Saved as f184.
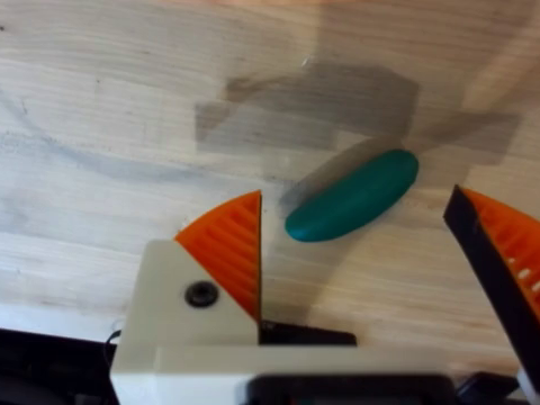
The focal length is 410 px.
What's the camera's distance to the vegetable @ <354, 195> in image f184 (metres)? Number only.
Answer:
0.246
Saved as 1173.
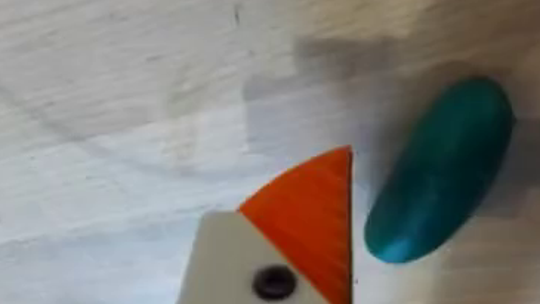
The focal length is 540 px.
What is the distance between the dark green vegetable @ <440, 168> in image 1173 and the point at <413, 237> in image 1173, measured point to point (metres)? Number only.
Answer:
0.032
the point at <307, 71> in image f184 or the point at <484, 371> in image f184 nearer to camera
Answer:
point at <307, 71> in image f184
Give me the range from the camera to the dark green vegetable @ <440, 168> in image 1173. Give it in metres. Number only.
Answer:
0.175
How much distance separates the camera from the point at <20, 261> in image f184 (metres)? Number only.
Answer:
0.313
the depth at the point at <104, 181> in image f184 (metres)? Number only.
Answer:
0.269
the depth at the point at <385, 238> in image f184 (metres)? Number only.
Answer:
0.289
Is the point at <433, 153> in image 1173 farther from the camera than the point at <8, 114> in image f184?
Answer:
no
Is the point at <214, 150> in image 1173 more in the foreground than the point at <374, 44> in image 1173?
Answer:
no
